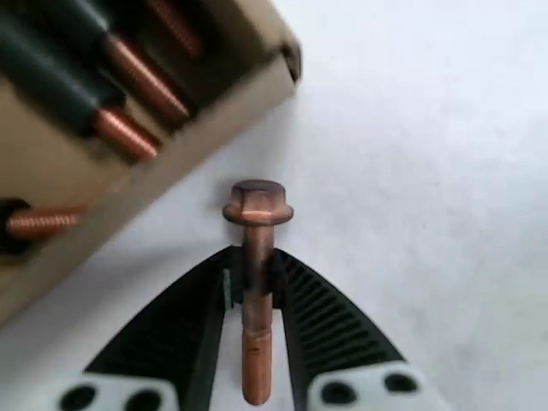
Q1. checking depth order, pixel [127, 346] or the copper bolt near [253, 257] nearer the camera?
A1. Pixel [127, 346].

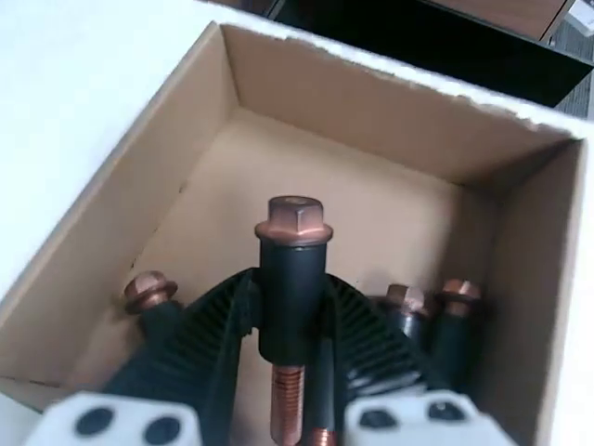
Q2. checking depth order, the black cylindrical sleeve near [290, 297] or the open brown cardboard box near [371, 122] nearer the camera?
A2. The black cylindrical sleeve.

